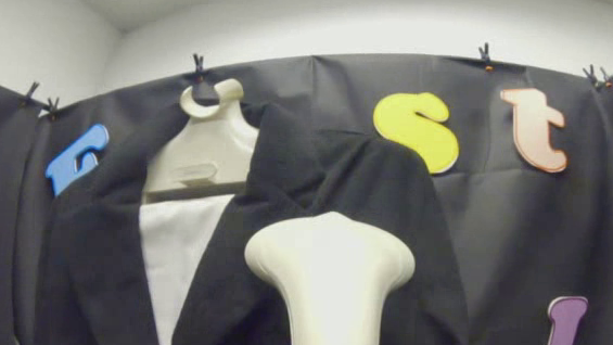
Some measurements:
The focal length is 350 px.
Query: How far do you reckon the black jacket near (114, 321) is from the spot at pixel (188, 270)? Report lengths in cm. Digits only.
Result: 8.0
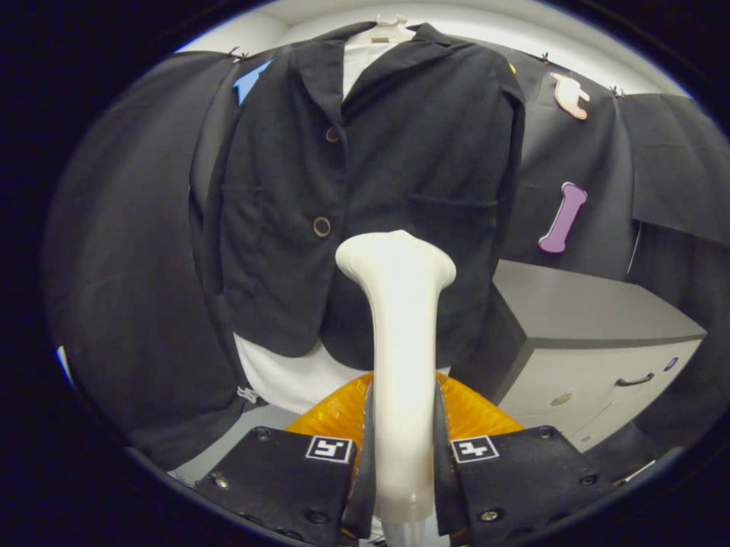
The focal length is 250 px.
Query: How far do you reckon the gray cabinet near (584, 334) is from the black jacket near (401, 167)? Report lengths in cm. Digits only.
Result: 29.3
